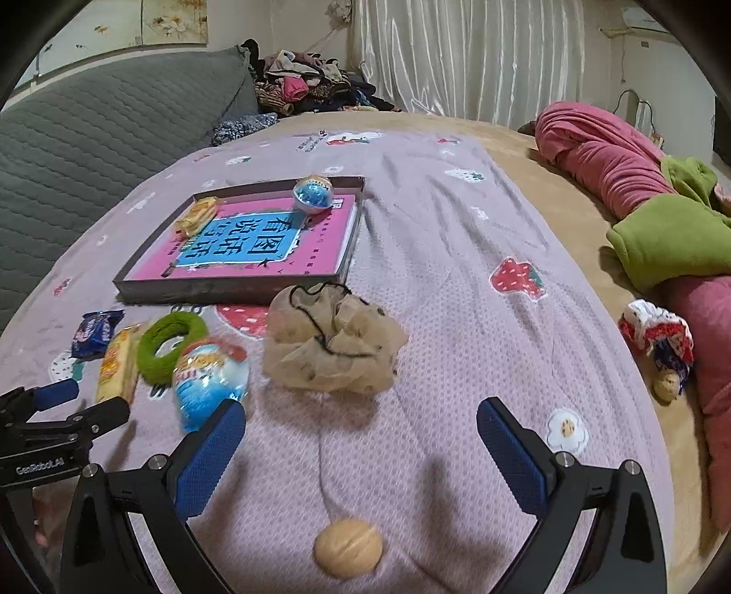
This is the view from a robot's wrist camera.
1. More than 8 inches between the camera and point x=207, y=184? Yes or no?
yes
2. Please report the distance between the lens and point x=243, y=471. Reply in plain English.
5.4 inches or so.
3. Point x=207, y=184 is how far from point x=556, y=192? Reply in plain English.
I get 29.3 inches.
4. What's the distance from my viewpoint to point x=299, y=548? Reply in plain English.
About 4.3 inches from the camera.
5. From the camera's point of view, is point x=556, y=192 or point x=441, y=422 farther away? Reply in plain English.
Point x=556, y=192 is further.
